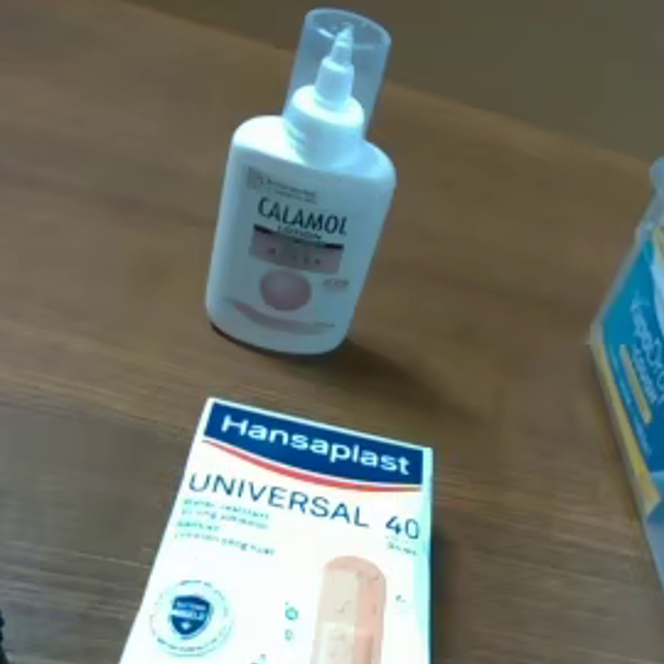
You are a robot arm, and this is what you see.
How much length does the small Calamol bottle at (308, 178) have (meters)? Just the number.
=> 0.138
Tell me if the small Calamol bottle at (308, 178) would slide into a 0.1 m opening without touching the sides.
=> yes
